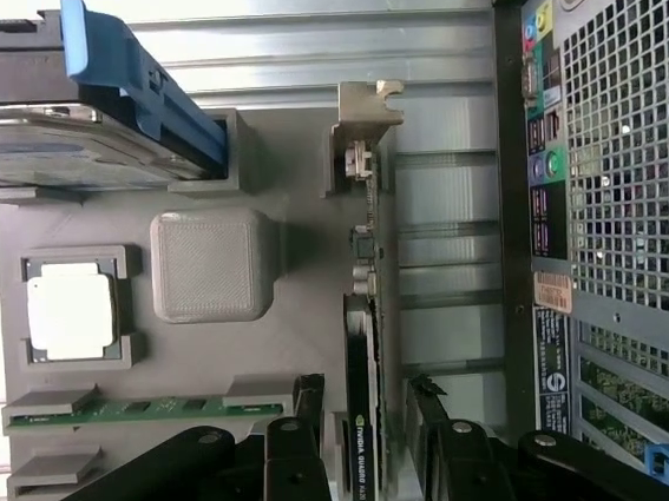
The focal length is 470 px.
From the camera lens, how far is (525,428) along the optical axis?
0.822 feet

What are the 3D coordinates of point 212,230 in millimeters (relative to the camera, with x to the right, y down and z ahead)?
(-30, -5, 116)

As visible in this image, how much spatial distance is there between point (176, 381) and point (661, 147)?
9.69 inches

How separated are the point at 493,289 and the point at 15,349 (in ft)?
0.87

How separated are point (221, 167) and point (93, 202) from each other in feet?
0.29

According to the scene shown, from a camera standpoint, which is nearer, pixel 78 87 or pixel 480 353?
pixel 78 87

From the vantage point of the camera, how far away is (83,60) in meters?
0.09

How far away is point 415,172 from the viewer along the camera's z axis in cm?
26.0

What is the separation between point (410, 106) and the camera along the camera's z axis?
258 mm

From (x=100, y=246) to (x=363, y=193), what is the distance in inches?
5.57

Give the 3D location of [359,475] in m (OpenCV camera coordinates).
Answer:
(0.010, 0.090, 0.185)

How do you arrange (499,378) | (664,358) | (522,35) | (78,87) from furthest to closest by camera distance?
(499,378), (522,35), (664,358), (78,87)

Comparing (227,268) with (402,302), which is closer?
(227,268)

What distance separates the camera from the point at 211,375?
0.26 meters

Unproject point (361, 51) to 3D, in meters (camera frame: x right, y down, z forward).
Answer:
(0.015, -0.111, 0.257)

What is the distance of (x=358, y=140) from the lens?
16.9cm

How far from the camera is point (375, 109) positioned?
134 mm

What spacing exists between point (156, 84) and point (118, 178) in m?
0.09

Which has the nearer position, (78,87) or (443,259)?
(78,87)

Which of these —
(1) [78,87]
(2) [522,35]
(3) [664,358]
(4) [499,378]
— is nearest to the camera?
(1) [78,87]

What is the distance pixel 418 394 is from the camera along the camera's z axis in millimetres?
133

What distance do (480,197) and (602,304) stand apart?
0.10m

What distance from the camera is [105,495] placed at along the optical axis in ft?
0.26
